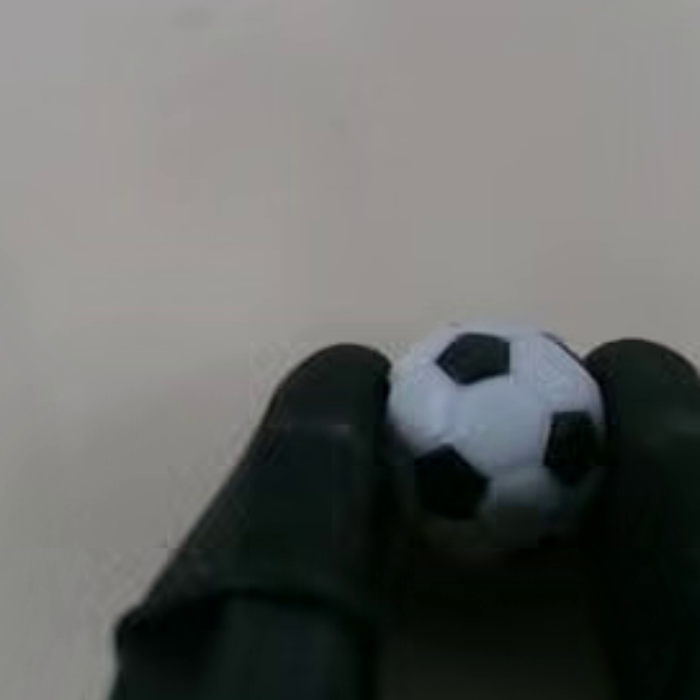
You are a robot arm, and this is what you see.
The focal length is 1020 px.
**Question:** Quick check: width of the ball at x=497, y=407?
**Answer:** 0.016 m

